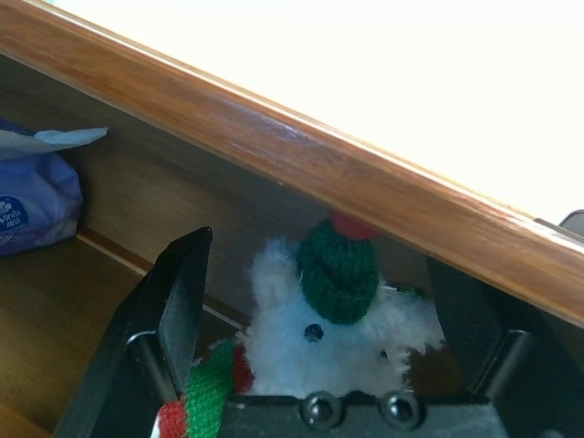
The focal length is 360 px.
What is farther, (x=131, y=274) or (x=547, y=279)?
(x=131, y=274)

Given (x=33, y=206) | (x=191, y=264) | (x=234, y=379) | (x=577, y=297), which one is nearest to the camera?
(x=577, y=297)

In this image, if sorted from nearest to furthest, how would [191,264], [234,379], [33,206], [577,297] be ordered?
[577,297] → [191,264] → [234,379] → [33,206]

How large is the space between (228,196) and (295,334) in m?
0.161

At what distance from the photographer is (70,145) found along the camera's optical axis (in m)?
0.260

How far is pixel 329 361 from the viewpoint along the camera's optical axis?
0.387ft

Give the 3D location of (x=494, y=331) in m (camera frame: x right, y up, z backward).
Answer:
(0.041, -0.022, -0.071)

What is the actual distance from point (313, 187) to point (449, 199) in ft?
0.080

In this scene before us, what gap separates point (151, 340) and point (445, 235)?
5.9cm

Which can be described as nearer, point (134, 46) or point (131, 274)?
point (134, 46)

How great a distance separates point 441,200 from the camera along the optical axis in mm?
64

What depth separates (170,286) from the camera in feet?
0.262

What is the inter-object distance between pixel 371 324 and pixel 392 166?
7.5 cm

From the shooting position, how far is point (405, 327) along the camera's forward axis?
12.9 cm

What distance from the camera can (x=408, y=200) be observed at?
0.065m

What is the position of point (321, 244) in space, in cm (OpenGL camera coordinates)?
(1.1, -0.8, -11.7)

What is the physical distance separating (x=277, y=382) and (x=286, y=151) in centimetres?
8.5

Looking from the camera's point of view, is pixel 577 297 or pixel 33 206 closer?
pixel 577 297

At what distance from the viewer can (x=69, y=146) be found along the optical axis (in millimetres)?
260

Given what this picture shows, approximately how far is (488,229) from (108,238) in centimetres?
30.8

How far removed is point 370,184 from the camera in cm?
6.6

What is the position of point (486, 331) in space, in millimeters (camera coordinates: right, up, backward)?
(41, -23, -73)

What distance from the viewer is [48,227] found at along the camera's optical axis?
26.4cm
